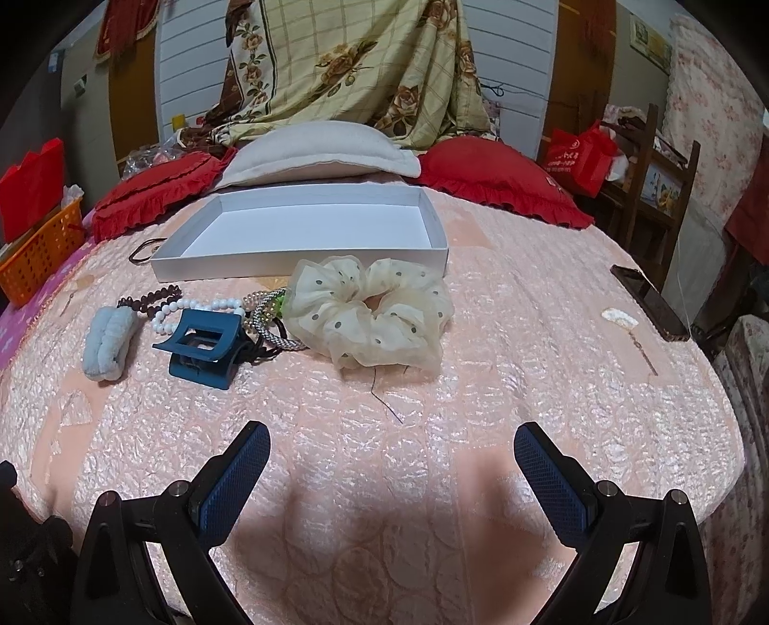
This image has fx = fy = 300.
Give me the direct distance from the cream polka-dot scrunchie located at [370, 312] to the pink quilted bedspread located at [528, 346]. Measure in cm.
13.9 centimeters
Please, the length of the cream polka-dot scrunchie? Measure in cm.
12.6 centimeters
The pink quilted bedspread or the cream polka-dot scrunchie, farther from camera?
The pink quilted bedspread
